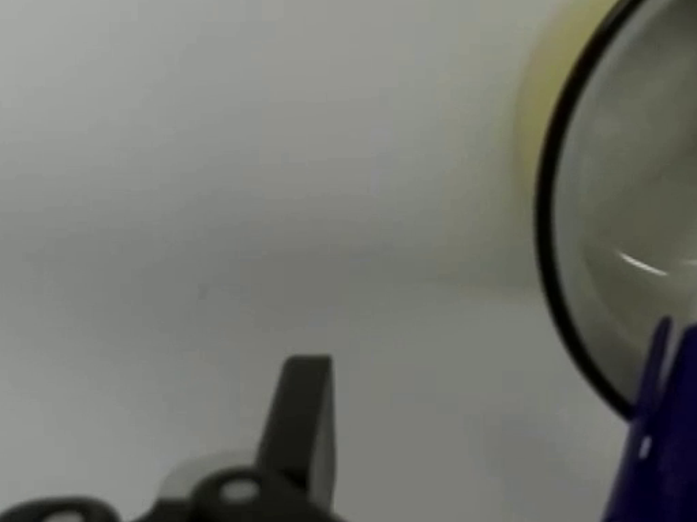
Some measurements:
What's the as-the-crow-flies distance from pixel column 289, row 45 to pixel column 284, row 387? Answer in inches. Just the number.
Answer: 4.5
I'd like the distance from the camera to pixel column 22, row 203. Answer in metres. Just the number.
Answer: 0.251
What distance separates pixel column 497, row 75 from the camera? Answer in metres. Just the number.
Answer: 0.233
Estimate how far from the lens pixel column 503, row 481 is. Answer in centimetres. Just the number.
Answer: 26.3
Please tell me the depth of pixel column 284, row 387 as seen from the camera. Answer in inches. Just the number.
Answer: 5.7
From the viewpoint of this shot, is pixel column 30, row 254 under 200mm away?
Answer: No
